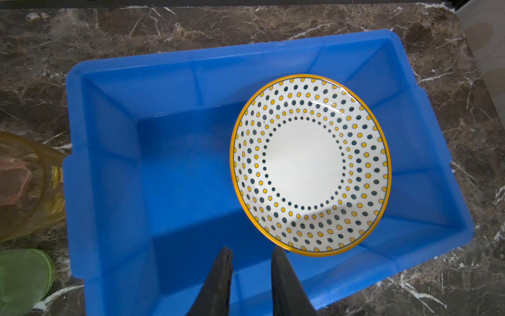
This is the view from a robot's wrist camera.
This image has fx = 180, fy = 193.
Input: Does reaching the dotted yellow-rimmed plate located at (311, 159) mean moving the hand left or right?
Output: Right
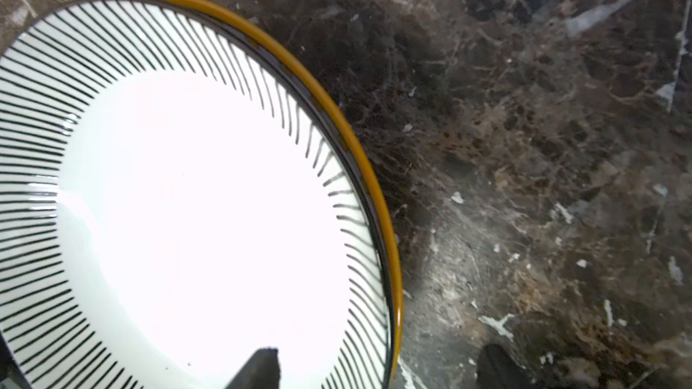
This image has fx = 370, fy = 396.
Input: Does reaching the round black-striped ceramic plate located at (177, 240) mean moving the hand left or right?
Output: Left
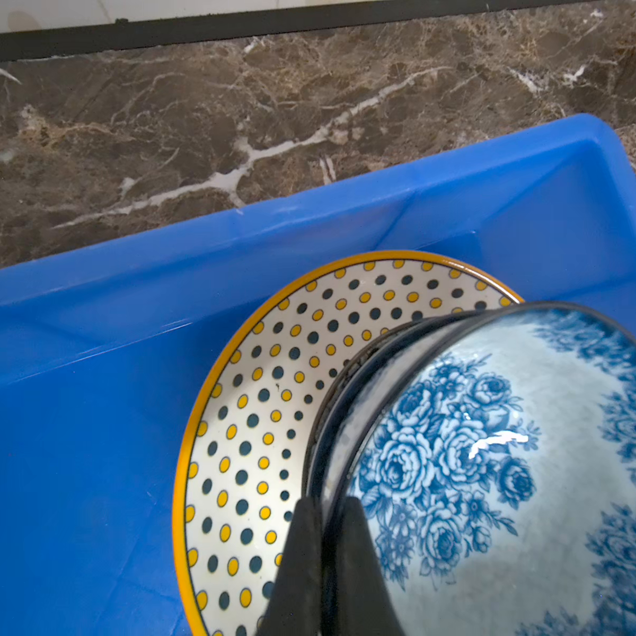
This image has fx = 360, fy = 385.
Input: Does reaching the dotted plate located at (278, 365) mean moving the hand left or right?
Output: Left
